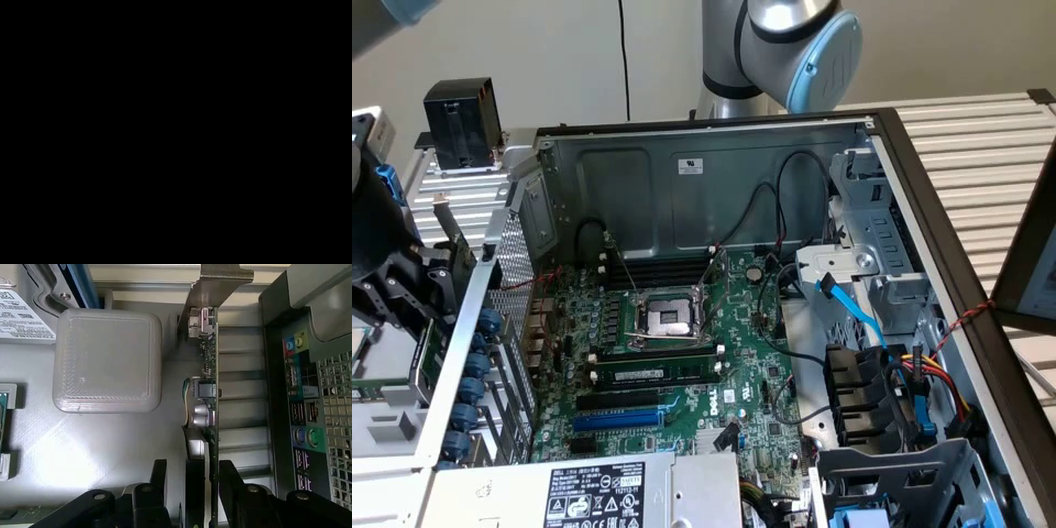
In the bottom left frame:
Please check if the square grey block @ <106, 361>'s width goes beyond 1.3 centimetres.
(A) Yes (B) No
(A) Yes

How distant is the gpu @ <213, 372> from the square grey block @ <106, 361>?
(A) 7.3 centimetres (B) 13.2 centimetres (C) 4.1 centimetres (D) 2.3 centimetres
(A) 7.3 centimetres

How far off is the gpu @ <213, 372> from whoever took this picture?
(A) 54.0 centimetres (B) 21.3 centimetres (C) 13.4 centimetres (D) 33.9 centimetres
(C) 13.4 centimetres

